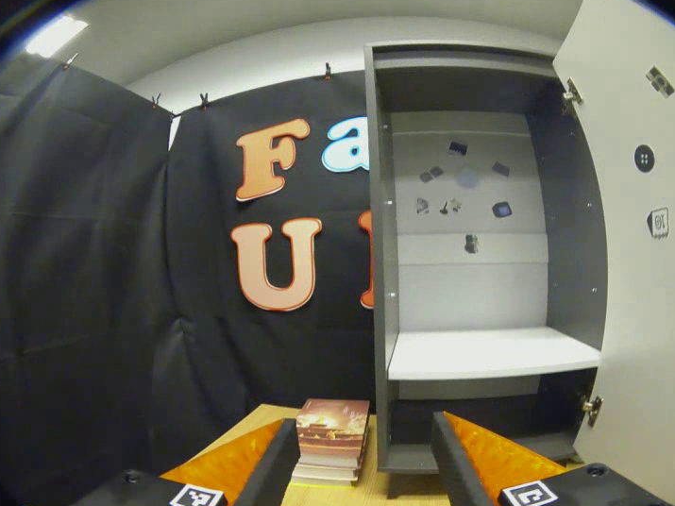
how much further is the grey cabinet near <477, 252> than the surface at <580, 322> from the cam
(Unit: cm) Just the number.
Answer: 21.5
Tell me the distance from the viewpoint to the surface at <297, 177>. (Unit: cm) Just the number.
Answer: 93.5
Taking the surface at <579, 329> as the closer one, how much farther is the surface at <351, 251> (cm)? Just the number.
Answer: 45.1
